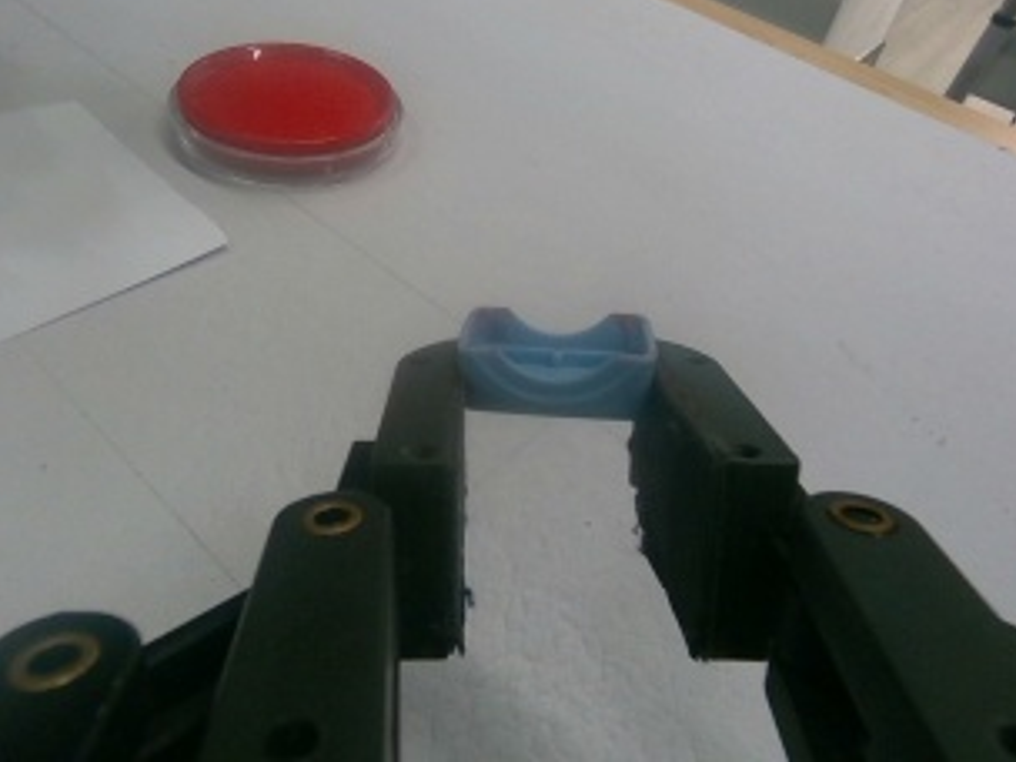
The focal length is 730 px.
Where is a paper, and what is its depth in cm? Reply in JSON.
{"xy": [81, 225], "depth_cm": 21.4}
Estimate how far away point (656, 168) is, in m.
0.287
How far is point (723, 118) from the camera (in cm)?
32.7
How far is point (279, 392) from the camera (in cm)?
18.2
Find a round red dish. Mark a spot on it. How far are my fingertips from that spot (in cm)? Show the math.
Where the fingertips would meet: pixel (544, 402), depth: about 11.2 cm
Round red dish: pixel (282, 105), depth: about 25.3 cm
Ahead = object depth - fingertip depth = 25.3 - 11.2 = 14.1 cm
Right of the fingertips: about -8.0 cm
Down from the fingertips: about -9.6 cm
Total distance = sqrt(ahead^2 + right^2 + down^2) = sqrt(14.1^2 + (-8.0)^2 + (-9.6)^2) = 18.8 cm
